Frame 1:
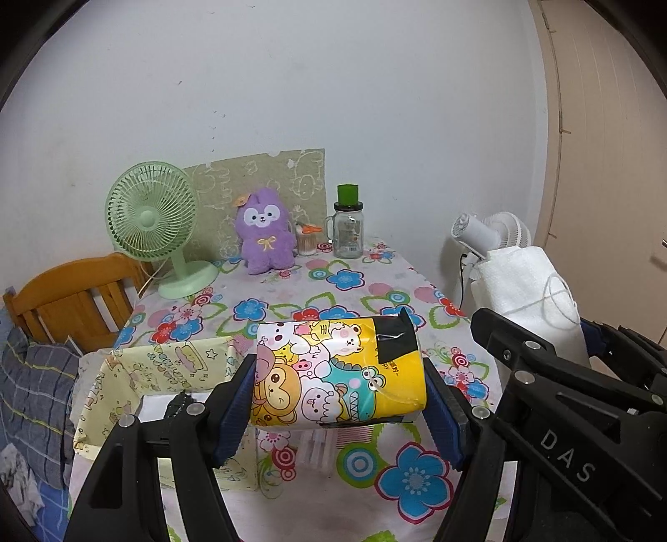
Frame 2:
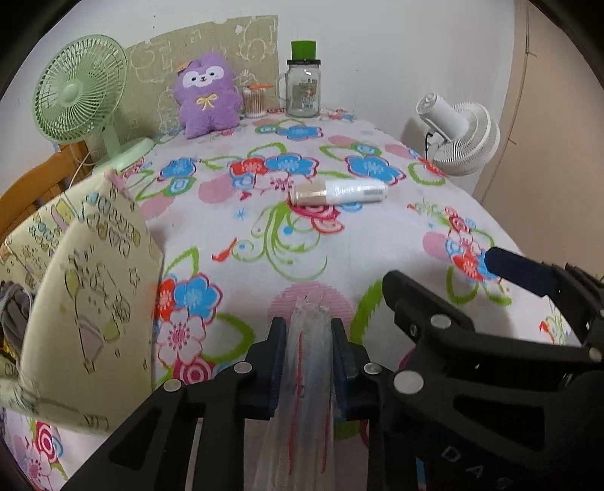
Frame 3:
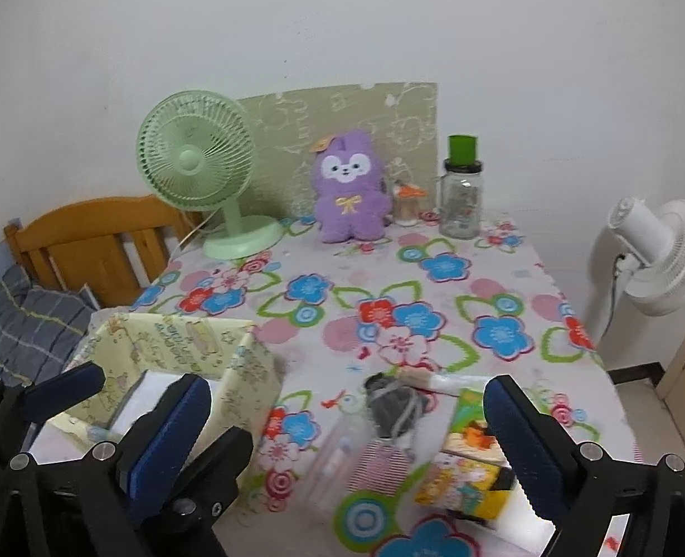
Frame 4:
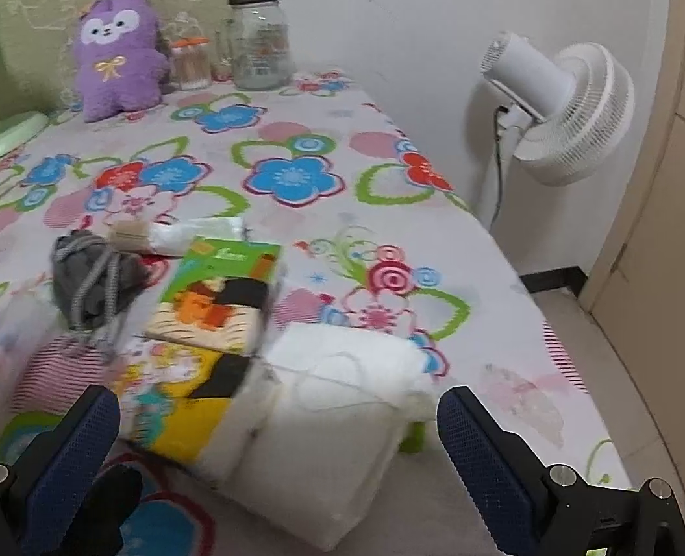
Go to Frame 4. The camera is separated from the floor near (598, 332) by 114.0 cm.
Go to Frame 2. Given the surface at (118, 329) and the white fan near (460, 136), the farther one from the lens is the white fan near (460, 136).
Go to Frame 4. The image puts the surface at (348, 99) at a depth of 47.2 cm.
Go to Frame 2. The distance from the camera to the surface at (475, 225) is 21.8 cm.
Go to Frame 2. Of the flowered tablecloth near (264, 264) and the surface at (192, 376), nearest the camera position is the surface at (192, 376).
